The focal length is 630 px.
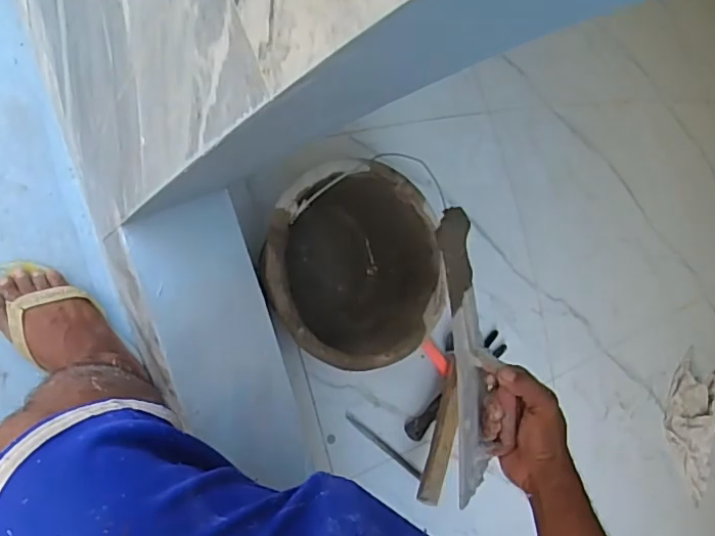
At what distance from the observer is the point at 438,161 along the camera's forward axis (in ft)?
3.416

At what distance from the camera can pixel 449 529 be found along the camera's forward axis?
1045 millimetres

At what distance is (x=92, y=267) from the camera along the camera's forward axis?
725 mm

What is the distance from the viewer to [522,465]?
59.2 centimetres

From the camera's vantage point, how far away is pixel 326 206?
86.0 centimetres

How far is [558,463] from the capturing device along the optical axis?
565mm

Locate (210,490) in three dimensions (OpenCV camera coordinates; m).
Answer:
(-0.077, 0.118, 0.313)

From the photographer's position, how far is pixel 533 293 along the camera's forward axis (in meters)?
1.142

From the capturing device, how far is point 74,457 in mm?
274

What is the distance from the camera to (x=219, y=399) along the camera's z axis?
63.9cm

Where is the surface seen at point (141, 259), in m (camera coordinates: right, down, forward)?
(-0.214, -0.012, 0.611)

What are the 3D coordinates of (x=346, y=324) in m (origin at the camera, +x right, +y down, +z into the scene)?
(-0.016, 0.079, 0.886)
